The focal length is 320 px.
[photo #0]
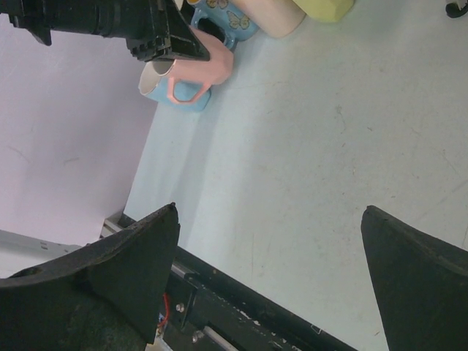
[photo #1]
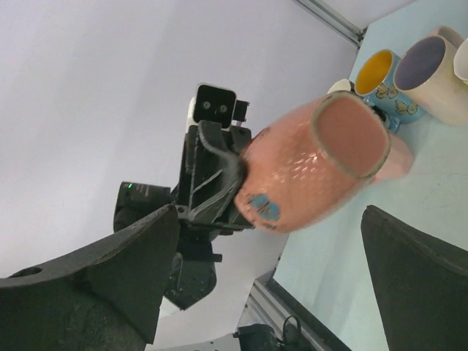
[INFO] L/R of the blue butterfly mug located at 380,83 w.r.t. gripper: Right
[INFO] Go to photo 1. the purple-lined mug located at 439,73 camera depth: 404mm
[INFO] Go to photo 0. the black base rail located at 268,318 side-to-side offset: Left: 5mm
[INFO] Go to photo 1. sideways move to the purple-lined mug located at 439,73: Right: 217mm
